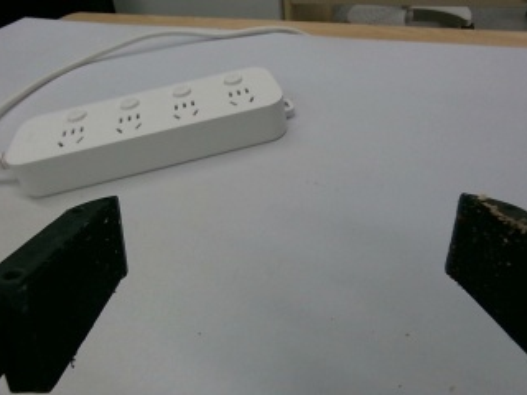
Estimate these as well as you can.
The longest measurement of the power strip at x=94, y=144 is around 195 mm.
